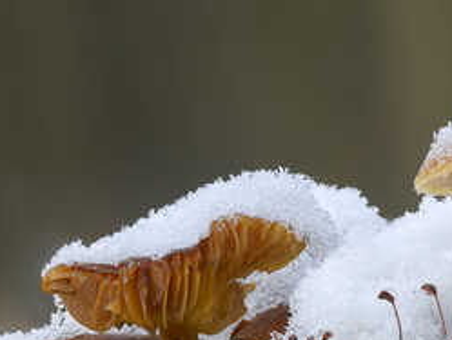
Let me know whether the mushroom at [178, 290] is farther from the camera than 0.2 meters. no
